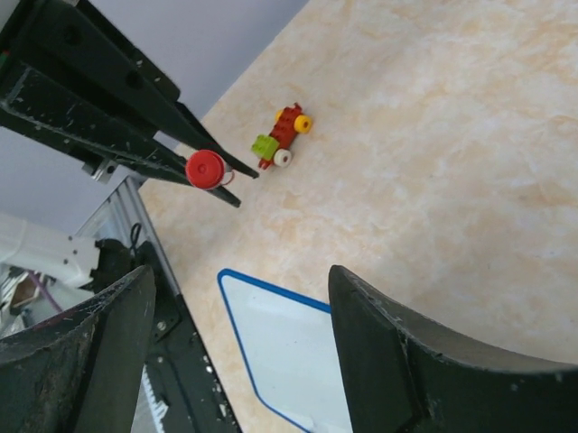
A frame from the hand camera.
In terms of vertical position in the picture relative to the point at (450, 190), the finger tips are further down.
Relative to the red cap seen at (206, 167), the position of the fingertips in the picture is lower.
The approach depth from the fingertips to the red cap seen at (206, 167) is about 0.07m.
